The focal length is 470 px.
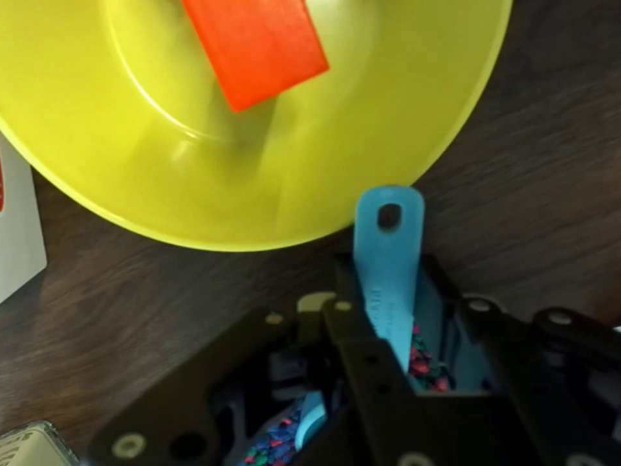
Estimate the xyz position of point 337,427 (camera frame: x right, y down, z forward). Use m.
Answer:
(0.005, 0.036, 0.087)

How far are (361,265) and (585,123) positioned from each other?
14.8cm

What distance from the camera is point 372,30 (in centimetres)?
20.6

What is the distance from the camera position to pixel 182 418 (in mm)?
86

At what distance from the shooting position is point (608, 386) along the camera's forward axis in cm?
10.9

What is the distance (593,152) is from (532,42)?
6.2 centimetres

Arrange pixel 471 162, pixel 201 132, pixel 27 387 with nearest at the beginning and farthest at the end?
pixel 201 132, pixel 471 162, pixel 27 387

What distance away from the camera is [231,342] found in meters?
0.109

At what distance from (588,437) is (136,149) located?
176 millimetres

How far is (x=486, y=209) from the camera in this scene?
0.240 m

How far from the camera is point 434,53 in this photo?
19.6 cm

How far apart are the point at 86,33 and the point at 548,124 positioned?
0.210 m

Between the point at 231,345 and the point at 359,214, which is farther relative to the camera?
the point at 359,214

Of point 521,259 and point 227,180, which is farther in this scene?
point 521,259

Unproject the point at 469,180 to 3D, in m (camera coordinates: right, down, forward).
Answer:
(0.078, -0.026, 0.236)

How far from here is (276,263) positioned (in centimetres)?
24.3

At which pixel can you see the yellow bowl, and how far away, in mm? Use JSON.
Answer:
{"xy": [72, 142], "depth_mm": 171}

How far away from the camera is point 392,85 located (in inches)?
8.05
